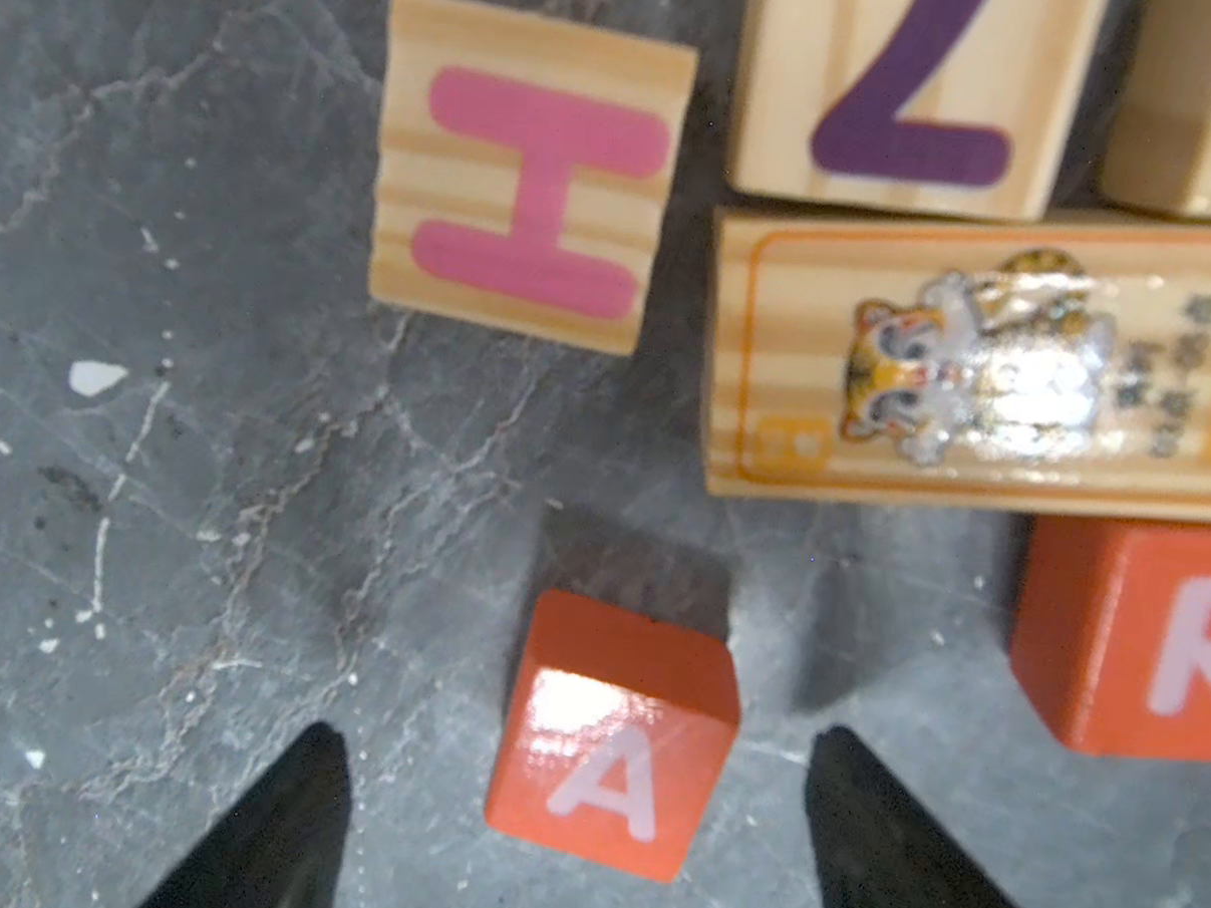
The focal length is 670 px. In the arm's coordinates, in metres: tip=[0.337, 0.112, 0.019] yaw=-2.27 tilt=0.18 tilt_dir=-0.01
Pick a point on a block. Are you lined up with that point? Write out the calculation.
Block: at (615, 737)
Where the gripper would land: (592, 754)
Gap right in the picture ~ 0.004 m
Gap up in the picture ~ 0.006 m
Picture right, in the arm's axes = (cos(yaw), sin(yaw)) = (cos(-2.27), sin(-2.27)) = (-0.644, -0.765)
Picture up, in the arm's axes = (-sin(yaw), cos(yaw)) = (0.765, -0.644)
Move = gap right * picture right + gap up * picture up = 0.004 * (-0.644, -0.765) + 0.006 * (0.765, -0.644) = (0.002, -0.007) m
Goal = tip + move = (0.337, 0.112) + (0.002, -0.007) = (0.339, 0.105) m
Length of the move = sqrt(0.002**2 + (-0.007)**2) = 0.007 m
Lined up (within 0.02 m)? 0.007 < 0.02, so yes
